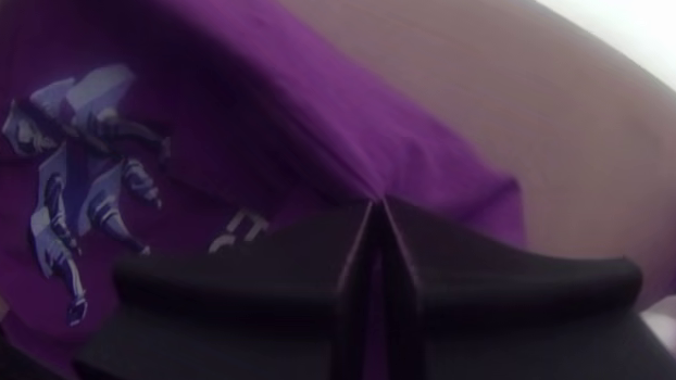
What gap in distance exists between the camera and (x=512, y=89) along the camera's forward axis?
0.182m

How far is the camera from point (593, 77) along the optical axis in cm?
17.1

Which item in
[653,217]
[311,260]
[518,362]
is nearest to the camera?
[518,362]

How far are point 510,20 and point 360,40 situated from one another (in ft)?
0.296

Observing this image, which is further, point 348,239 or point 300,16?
point 300,16

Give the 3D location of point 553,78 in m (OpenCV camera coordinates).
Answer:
(0.120, -0.058, 0.177)

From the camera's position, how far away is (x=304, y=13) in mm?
211

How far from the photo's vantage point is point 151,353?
37 mm

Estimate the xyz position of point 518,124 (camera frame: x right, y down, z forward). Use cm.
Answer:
(9.7, -3.2, 18.1)

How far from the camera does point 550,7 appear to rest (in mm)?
180

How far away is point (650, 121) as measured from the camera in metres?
0.161

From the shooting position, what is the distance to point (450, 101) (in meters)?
0.190

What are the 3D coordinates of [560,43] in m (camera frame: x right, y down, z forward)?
(0.128, -0.080, 0.176)

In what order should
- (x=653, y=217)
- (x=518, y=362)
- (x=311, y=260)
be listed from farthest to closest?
(x=653, y=217), (x=311, y=260), (x=518, y=362)

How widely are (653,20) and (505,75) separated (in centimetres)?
12.5

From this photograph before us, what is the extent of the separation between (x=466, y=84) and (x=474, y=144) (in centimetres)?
3.4

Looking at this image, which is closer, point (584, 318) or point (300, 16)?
point (584, 318)

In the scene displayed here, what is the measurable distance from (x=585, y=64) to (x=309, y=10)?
0.565ft

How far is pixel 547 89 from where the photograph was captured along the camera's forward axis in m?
0.178

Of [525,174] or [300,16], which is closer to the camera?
[525,174]

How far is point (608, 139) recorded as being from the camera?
0.169m

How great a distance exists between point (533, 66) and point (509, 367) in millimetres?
192

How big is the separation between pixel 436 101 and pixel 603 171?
0.105 metres
